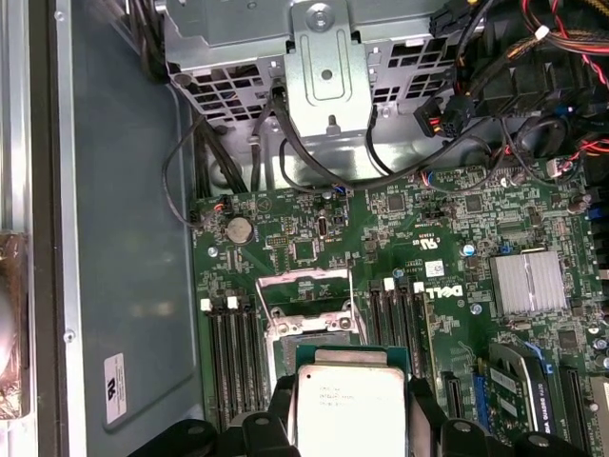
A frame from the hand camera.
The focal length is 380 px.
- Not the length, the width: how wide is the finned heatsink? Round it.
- About 5 cm across.
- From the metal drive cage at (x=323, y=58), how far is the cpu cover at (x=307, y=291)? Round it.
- Estimated: 16 cm.
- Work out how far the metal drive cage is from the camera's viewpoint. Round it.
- The metal drive cage sits about 22 cm away.
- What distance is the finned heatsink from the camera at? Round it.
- It's 27 cm away.
